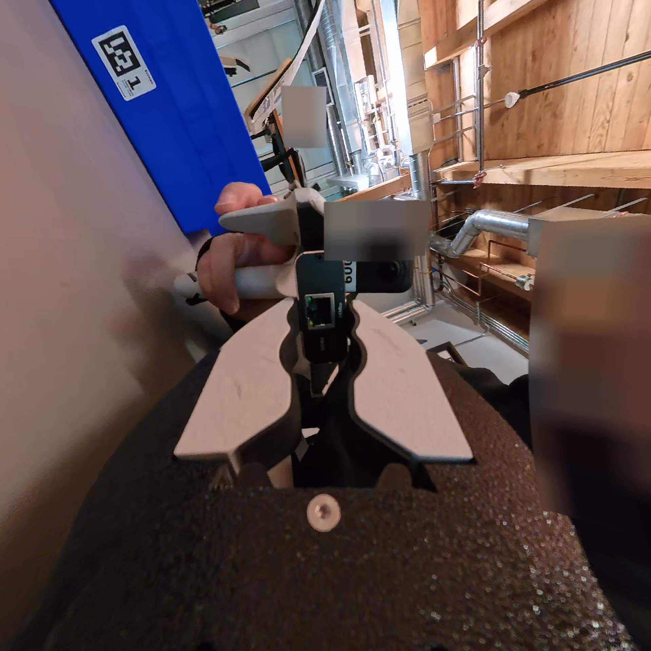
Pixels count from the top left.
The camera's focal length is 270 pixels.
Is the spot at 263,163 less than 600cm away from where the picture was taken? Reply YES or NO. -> YES
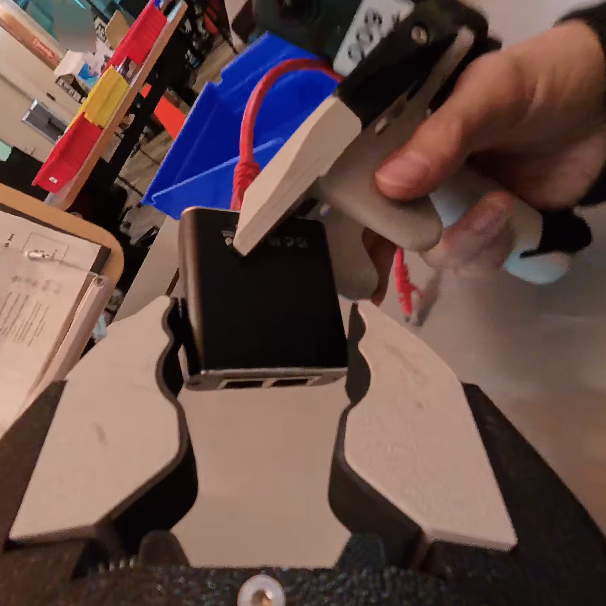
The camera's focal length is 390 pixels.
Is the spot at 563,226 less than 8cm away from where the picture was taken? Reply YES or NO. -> NO
